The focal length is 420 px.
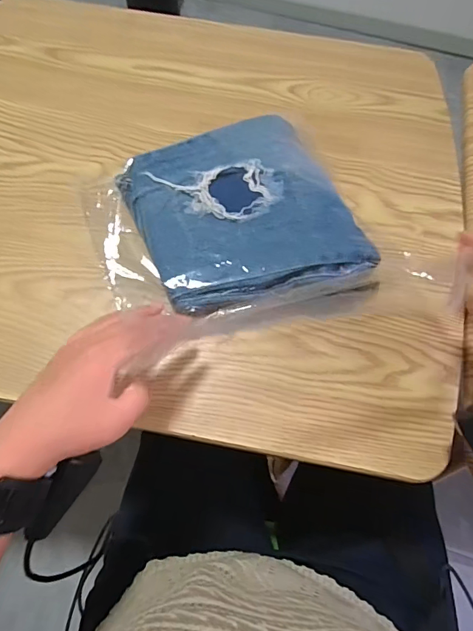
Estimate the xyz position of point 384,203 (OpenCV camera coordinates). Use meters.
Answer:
(0.170, -0.129, 0.477)

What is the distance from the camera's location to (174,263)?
37.9 cm

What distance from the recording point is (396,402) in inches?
15.22

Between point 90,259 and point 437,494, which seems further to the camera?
point 437,494

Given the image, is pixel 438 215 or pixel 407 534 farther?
pixel 407 534

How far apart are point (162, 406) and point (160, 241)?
0.151 metres

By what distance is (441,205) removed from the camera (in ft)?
1.568

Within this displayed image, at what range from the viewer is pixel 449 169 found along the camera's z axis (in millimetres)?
501

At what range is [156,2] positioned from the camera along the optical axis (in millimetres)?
1815

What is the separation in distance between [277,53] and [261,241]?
0.368m

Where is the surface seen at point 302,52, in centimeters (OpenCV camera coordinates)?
(9.5, -37.7, 59.0)

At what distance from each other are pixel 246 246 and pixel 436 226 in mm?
233

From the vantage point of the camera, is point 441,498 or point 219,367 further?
point 441,498

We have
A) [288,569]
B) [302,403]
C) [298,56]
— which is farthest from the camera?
[298,56]

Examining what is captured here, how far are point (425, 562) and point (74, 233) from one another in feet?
1.797

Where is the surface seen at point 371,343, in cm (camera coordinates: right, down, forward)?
(13.0, 2.7, 40.6)

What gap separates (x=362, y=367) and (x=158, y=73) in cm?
47.5

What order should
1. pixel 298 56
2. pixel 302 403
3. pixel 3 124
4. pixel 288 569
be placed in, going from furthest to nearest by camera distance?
1. pixel 298 56
2. pixel 3 124
3. pixel 288 569
4. pixel 302 403

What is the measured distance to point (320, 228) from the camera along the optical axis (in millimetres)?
390

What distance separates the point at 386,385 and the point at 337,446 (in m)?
0.075

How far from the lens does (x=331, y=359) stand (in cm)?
39.9

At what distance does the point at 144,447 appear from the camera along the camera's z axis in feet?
1.975

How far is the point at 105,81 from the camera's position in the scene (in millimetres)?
558
